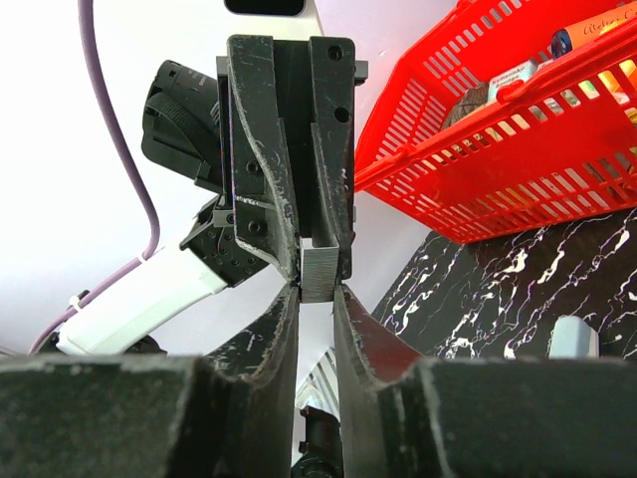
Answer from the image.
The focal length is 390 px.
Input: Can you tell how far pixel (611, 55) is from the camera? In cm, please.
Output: roughly 29 cm
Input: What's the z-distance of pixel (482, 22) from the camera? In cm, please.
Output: roughly 60 cm
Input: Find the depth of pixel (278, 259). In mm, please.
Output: roughly 157 mm
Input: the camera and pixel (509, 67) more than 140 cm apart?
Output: no
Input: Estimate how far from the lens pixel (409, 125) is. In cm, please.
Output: roughly 68 cm
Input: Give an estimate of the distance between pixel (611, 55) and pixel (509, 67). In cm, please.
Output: roughly 38 cm
